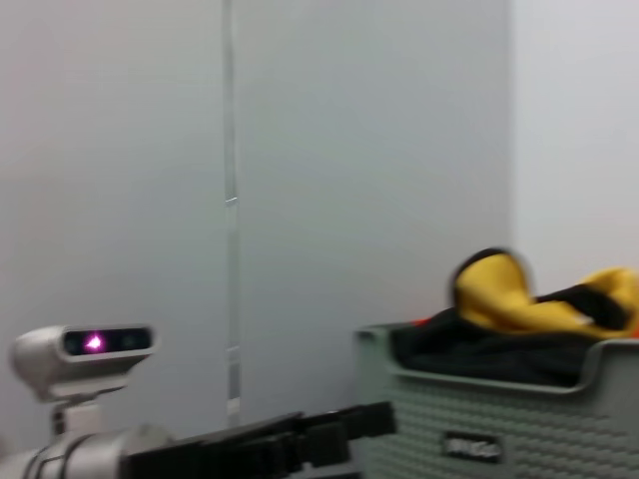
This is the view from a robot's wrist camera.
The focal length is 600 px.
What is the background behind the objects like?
The background is a plain, pale wall or set of panels.

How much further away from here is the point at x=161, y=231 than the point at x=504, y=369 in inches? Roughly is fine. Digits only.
9

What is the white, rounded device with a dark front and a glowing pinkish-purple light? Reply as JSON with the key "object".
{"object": "camera"}

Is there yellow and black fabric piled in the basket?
Yes, yellow and black fabric is piled in the basket.

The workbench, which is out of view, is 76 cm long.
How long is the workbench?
76 cm

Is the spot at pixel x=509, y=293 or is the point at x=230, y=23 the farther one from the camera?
point at x=230, y=23

